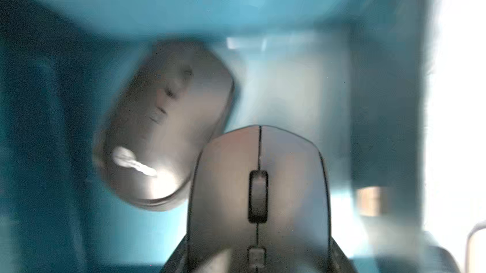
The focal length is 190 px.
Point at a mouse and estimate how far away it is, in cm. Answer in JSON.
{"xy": [258, 259], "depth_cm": 6.8}
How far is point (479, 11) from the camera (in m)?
0.18
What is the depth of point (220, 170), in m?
0.07
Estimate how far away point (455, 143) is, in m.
0.19
